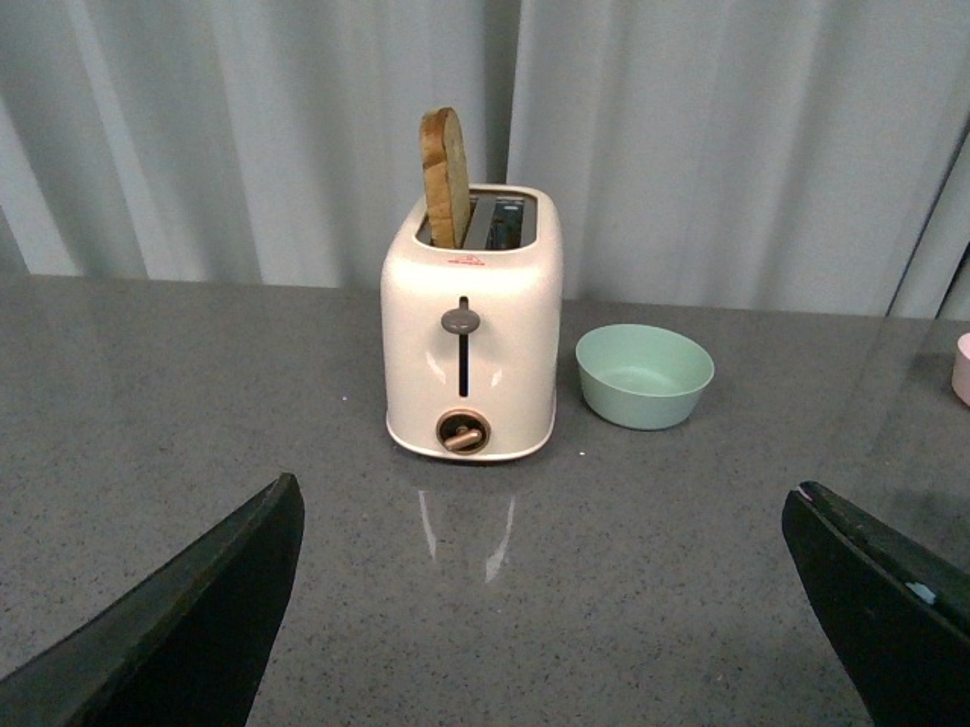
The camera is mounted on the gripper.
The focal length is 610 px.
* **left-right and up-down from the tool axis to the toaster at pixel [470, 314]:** left 1.7 centimetres, down 8.9 centimetres
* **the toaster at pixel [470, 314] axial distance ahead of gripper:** 27.0 centimetres
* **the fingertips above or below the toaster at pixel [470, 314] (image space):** below
